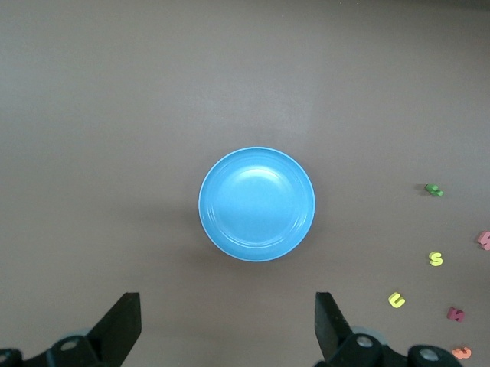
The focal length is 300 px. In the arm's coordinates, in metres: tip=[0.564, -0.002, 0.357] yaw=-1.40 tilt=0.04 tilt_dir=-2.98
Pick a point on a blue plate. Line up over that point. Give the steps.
Blue plate: pixel (256, 195)
Where the gripper would land: (241, 195)
Gap right in the image ≈ 0.025 m
Gap up in the image ≈ 0.001 m
Image right, in the arm's axes = (cos(yaw), sin(yaw)) = (cos(-1.40), sin(-1.40)) = (0.170, -0.985)
Image up, in the arm's axes = (-sin(yaw), cos(yaw)) = (0.985, 0.170)
Move = gap right × image right + gap up × image up = 0.025 × (0.170, -0.985) + 0.001 × (0.985, 0.170) = (0.005, -0.024) m
New position = tip + move = (0.564, -0.002) + (0.005, -0.024) = (0.569, -0.026) m
Distance to move = √(0.005² + (-0.024)²) = 0.025 m
Lined up already (within 0.02 m)? 0.025 ≥ 0.02, so no
